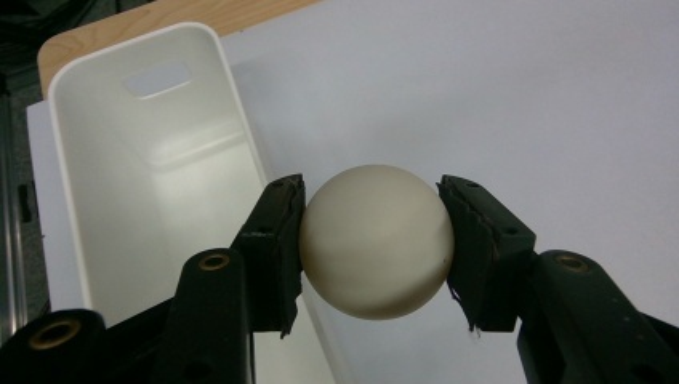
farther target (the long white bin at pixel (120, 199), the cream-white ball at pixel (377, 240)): long white bin
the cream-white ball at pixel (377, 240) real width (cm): 4
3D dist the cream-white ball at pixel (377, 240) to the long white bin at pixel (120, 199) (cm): 19
